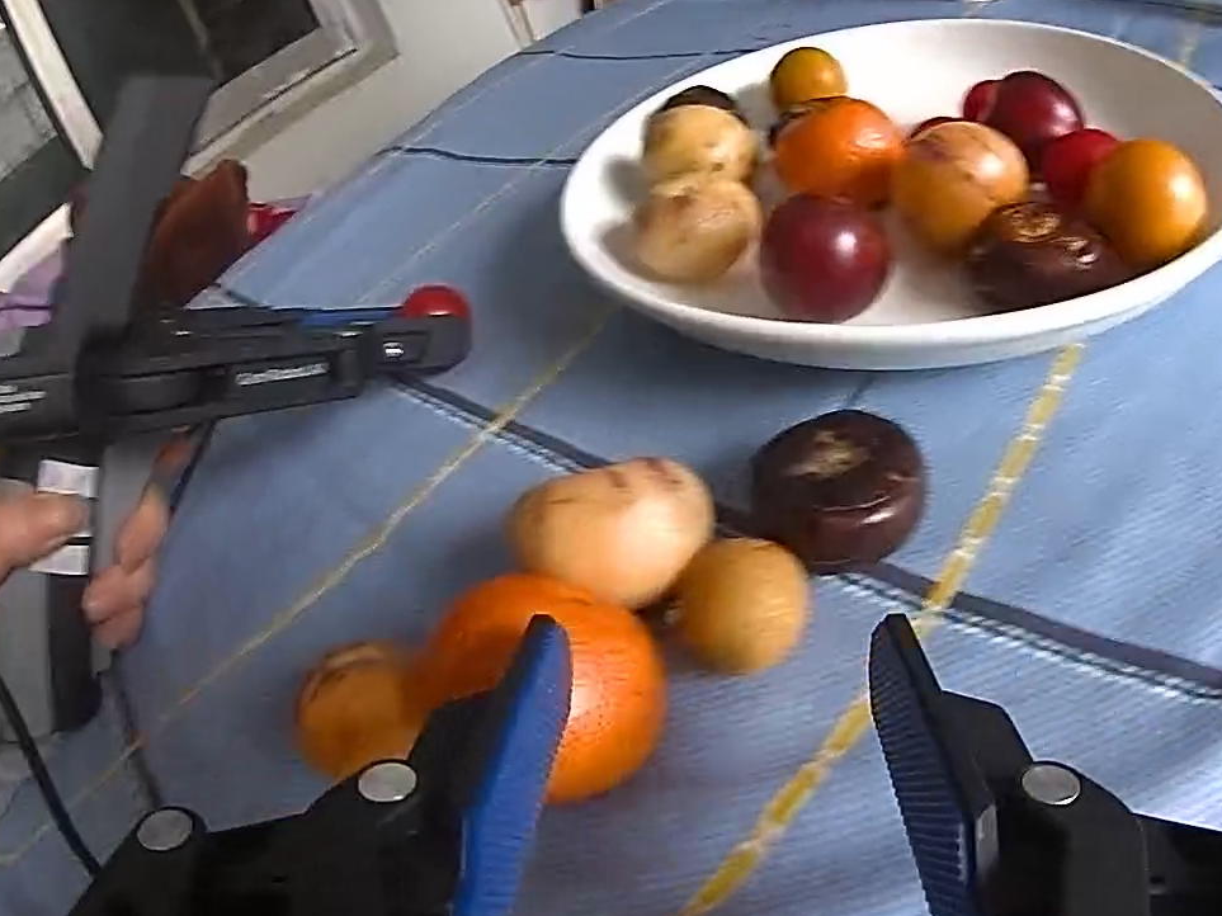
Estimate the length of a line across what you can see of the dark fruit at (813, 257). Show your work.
Real span ≈ 3.6 cm
Edges: (760, 249), (887, 270)
Span in pixels = √((887 − 760)² + (270 − 249)²) = 129 px
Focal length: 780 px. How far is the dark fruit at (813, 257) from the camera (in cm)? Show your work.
Depth = focal length × real span / span in pixels = 780 × 3.6 / 129 = 21.8 cm
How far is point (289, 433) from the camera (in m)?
0.291
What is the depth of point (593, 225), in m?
0.275
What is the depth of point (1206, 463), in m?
0.172
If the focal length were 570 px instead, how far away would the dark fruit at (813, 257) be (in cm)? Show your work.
Depth = focal length × real span / span in pixels = 570 × 3.6 / 129 = 15.9 cm
